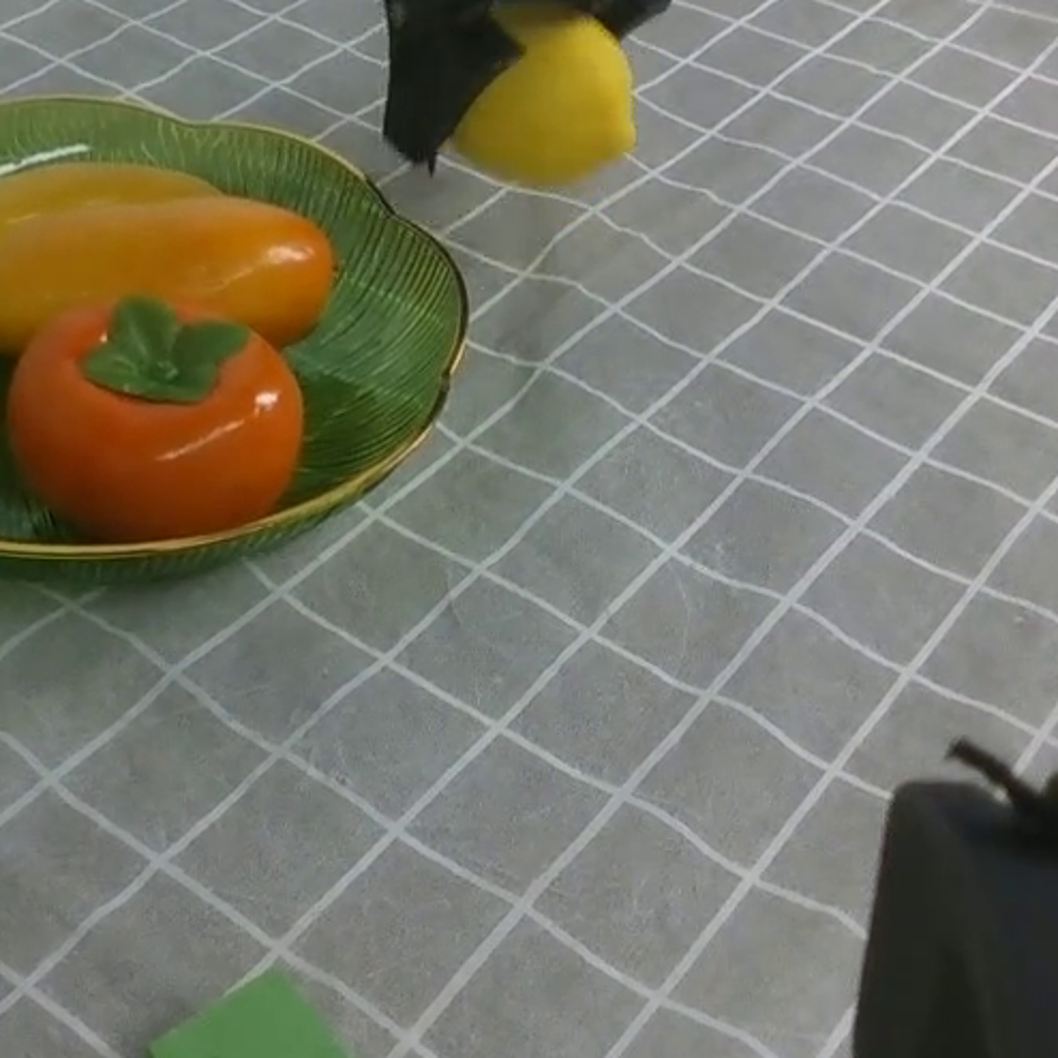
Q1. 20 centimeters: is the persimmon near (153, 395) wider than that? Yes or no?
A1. no

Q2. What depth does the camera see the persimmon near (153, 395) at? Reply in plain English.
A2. The estimated depth of the persimmon near (153, 395) from the camera is 53.7 centimeters.

